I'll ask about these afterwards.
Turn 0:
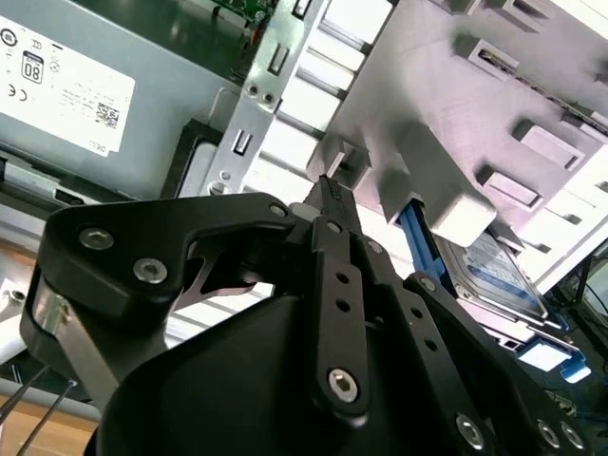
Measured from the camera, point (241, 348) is 7 centimetres away.
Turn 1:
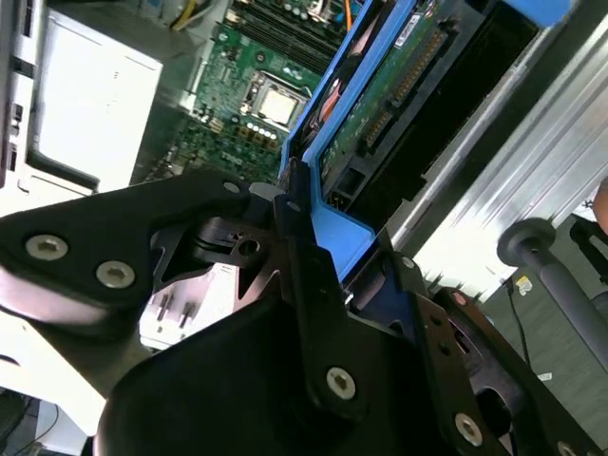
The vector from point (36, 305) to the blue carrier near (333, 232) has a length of 9 centimetres.
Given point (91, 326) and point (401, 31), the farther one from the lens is point (401, 31).
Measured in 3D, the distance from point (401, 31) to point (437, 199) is 21 centimetres.
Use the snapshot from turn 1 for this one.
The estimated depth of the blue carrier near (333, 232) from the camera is 13 centimetres.
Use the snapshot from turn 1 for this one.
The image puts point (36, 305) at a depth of 6 centimetres.
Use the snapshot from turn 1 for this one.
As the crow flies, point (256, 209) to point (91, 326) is 6 centimetres.
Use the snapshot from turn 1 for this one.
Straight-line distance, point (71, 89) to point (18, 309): 28 centimetres.
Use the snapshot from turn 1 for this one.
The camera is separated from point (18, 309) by 6 centimetres.
